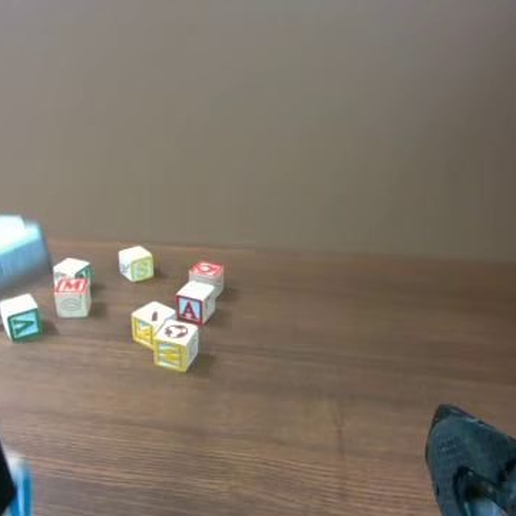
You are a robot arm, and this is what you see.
Sweeping across the picture rightward, which of the ball-marked cube seen at (195, 295) or the baseball-marked cube seen at (73, 287) gets touched first? Answer: the baseball-marked cube
If the baseball-marked cube seen at (73, 287) is nudged a bit to the left in the camera view, does the horizontal gap between it and the ball-marked cube seen at (195, 295) shrink? Answer: no
After the wrist spins the camera 180 degrees about its viewing axis, where does the football-marked cube seen at (154, 314) appear, left or right? Answer: right
Sweeping your eyes across from the right edge, would the football-marked cube seen at (154, 314) be seen before or after the midpoint? Answer: after
